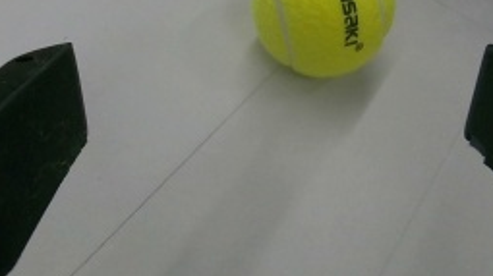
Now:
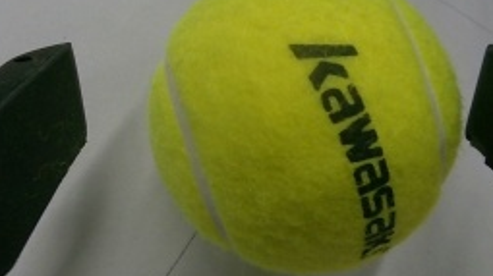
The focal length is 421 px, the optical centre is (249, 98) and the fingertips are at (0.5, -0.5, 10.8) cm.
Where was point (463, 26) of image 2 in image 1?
[428, 3]
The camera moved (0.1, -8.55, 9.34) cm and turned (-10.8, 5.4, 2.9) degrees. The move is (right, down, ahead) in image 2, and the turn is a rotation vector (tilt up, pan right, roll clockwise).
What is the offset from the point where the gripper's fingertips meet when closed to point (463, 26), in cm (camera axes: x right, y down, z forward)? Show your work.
Match in image 1: (428, 3)
Lens distortion: small
Without the rotation = (428, 3) rotated by (10.8, -5.4, -2.9) degrees = (385, -89)
Parallax in y = -89 − 26 = -115 px
Pixels from centre = -89 − 98 = -187 px
Depth = (focal length × move down − pixels from centre × move ahead) / parallax = (421 × (-8.55) − (-187) × 9.34) / (-115) = (-3599.55 − (-1746.58)) / (-115) = -1852.97 / (-115) = 16.1 cm
Right of the camera = (x − centre x) × depth / focal length = (463 − 249) × 16.1 / 421 = 8.2 cm
Down from the camera = (y − centre y) × depth / focal length = (26 − 98) × 16.1 / 421 = -2.8 cm
Offset = (right, down, depth) − fingertips = (8.2, -2.8, 16.1) − (0.5, -0.5, 10.8) = (7.7, -2.3, 5.3) cm
Between the fingers? no
